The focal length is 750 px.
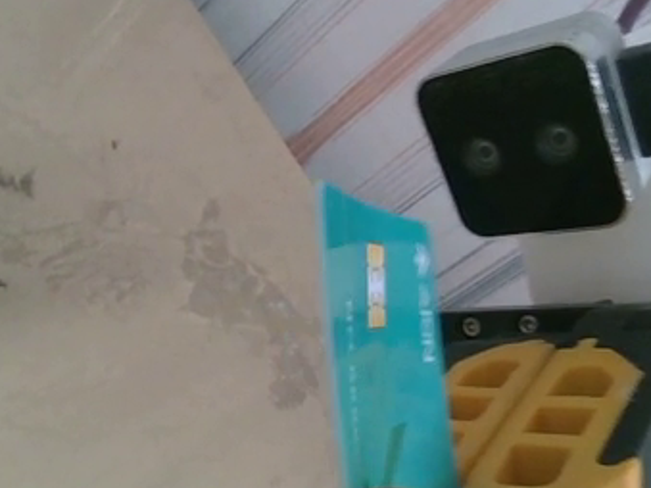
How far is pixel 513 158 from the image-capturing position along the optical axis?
0.163 m

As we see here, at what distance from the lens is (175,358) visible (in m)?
0.465

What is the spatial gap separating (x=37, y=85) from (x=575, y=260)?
435mm

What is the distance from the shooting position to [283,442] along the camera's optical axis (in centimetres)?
49.2

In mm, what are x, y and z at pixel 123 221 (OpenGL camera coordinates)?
(-133, 14, -498)

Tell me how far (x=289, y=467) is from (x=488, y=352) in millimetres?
356

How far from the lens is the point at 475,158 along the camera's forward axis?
6.62 inches

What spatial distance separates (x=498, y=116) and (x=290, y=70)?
65.0 cm

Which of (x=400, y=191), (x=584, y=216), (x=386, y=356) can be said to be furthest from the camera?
(x=400, y=191)

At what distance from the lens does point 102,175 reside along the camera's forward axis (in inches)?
20.00

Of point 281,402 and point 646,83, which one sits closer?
point 646,83

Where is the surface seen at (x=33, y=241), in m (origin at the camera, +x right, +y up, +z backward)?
(-0.167, 0.002, -0.435)

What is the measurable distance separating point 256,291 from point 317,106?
284 mm

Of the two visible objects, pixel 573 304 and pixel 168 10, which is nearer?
pixel 573 304

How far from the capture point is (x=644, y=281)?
169mm

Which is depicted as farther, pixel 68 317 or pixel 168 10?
pixel 168 10

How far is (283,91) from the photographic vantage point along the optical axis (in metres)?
0.795

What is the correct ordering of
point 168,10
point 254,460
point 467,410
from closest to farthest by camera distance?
point 467,410 < point 254,460 < point 168,10

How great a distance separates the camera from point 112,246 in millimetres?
478

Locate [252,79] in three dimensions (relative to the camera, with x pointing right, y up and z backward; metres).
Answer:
(-0.078, 0.176, -0.810)

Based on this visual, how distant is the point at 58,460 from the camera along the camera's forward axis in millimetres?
370

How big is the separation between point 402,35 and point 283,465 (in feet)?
1.428

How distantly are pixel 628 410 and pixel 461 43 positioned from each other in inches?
24.60
